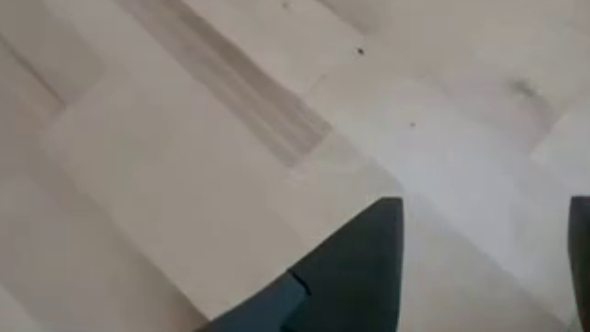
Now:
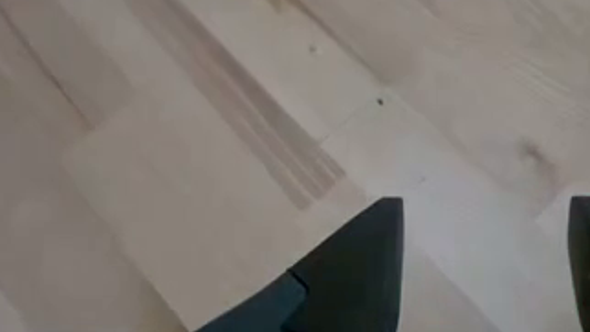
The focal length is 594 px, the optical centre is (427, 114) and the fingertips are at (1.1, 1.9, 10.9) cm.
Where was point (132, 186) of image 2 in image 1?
[116, 162]
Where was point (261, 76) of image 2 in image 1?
[235, 37]
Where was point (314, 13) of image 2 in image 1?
out of view
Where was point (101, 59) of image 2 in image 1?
[69, 36]
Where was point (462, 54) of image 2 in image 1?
out of view
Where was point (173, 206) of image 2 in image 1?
[160, 178]
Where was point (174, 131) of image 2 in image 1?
[152, 102]
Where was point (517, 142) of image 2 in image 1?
[505, 78]
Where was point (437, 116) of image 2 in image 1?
[420, 60]
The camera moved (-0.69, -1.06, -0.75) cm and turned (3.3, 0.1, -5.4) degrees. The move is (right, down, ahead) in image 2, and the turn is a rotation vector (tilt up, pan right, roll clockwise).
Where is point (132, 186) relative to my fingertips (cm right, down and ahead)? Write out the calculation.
Match in image 1: (116, 162)
Lens distortion: small
With the camera's turn undone = (116, 162) rotated by (-3.3, -0.1, 5.4) degrees = (108, 167)
Shift in x = 108 - 132 = -24 px
Pixels from centre = 108 - 427 = -319 px
Depth = (focal length × move right - pixels from centre × move ahead) / shift = (594 × (-0.69) - (-319) × (-0.75)) / (-24) = (-409.86 - 239.25) / (-24) = -649.11 / (-24) = 27.0 cm
Right of the camera = (x - centre x) × depth / focal length = (132 - 427) × 27.0 / 594 = -13.4 cm
Down from the camera = (y - centre y) × depth / focal length = (186 - 114) × 27.0 / 594 = 3.3 cm
From the fingertips = (right, down, depth) - fingertips = (-13.4, 3.3, 27.0) - (1.1, 1.9, 10.9) = (-14.5, 1.4, 16.1) cm
Between the fingers? no
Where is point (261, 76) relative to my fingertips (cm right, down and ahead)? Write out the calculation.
Match in image 1: (235, 37)
Lens distortion: small
With the camera's turn undone = (235, 37) rotated by (-3.3, -0.1, 5.4) degrees = (242, 54)
Shift in y = 54 - 76 = -22 px
Pixels from centre = 54 - 114 = -60 px
Depth = (focal length × move down - pixels from centre × move ahead) / shift = (594 × (-1.06) - (-60) × (-0.75)) / (-22) = (-629.64 - 45) / (-22) = -674.64 / (-22) = 30.7 cm
Right of the camera = (x - centre x) × depth / focal length = (261 - 427) × 30.7 / 594 = -8.6 cm
Down from the camera = (y - centre y) × depth / focal length = (76 - 114) × 30.7 / 594 = -2.0 cm
From the fingertips = (right, down, depth) - fingertips = (-8.6, -2.0, 30.7) - (1.1, 1.9, 10.9) = (-9.7, -3.9, 19.8) cm
Between the fingers? no
